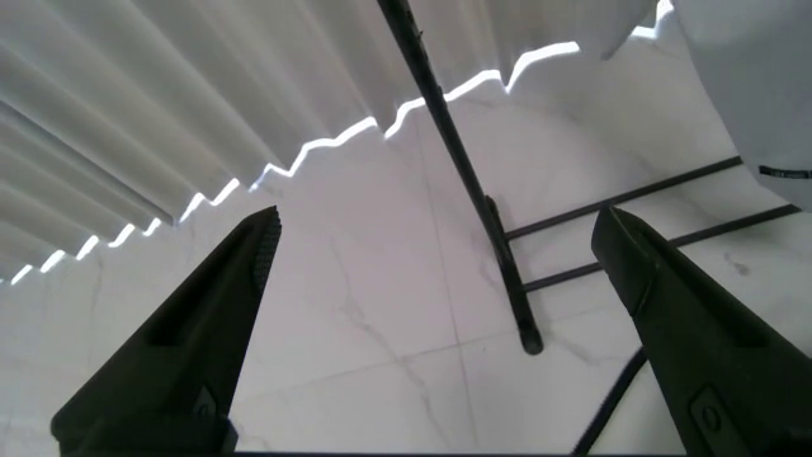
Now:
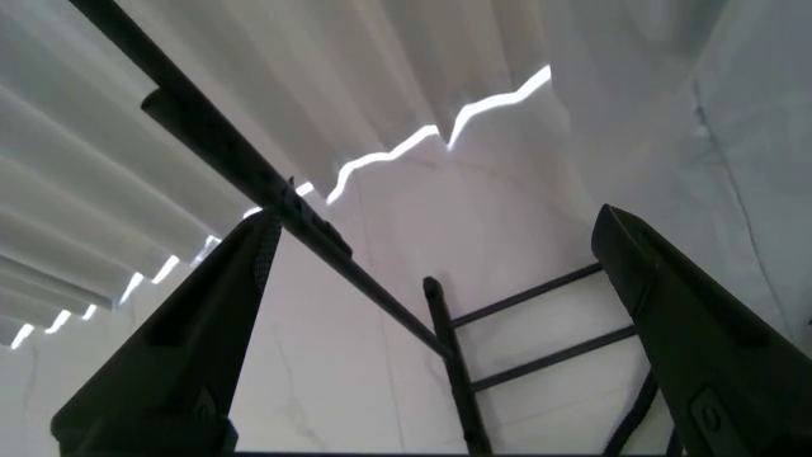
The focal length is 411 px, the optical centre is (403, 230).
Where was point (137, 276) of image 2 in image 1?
[198, 196]
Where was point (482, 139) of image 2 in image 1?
[540, 82]
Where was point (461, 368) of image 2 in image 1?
[513, 273]
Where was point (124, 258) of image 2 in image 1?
[190, 176]
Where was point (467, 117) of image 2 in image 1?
[525, 64]
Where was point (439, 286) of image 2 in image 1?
[495, 204]
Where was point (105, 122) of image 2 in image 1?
[198, 35]
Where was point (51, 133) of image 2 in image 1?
[151, 40]
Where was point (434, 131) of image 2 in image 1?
[493, 75]
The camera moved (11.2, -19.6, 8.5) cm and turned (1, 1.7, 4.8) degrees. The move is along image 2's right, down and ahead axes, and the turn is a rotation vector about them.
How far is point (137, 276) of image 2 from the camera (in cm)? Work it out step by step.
Match in image 1: (198, 196)
Lens distortion: small
With the camera's turn undone = (198, 196) rotated by (-1, -1.7, -4.8) degrees = (181, 221)
Parallax in y = 221 - 276 = -55 px
Pixels from centre = 221 - 230 = -9 px
Depth = (focal length · move down - pixels from centre · move ahead) / parallax = (411 · (-19.6) - (-9) · 8.5) / (-55) = (-8055.6 - (-76.5)) / (-55) = -7979.1 / (-55) = 145.1 cm
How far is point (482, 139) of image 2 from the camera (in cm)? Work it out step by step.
Match in image 1: (540, 82)
Lens distortion: small
With the camera's turn undone = (540, 82) rotated by (-1, -1.7, -4.8) degrees = (513, 81)
Parallax in y = 81 - 139 = -58 px
Pixels from centre = 81 - 230 = -149 px
Depth = (focal length · move down - pixels from centre · move ahead) / parallax = (411 · (-19.6) - (-149) · 8.5) / (-58) = (-8055.6 - (-1266.5)) / (-58) = -6789.1 / (-58) = 117.1 cm
